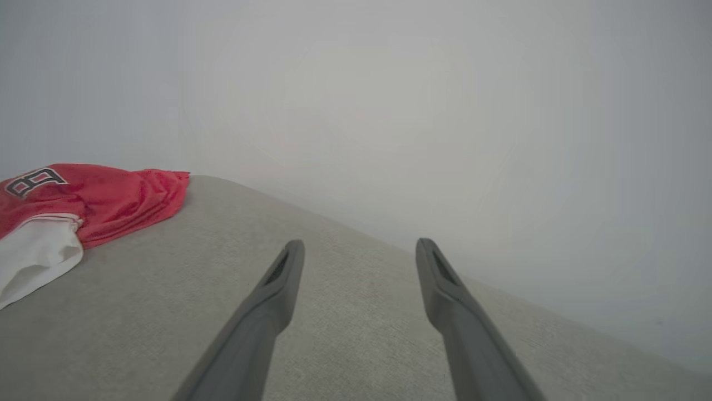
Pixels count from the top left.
The surface at (214, 256) is more remote from the camera than the surface at (285, 262) by 0.24 m.
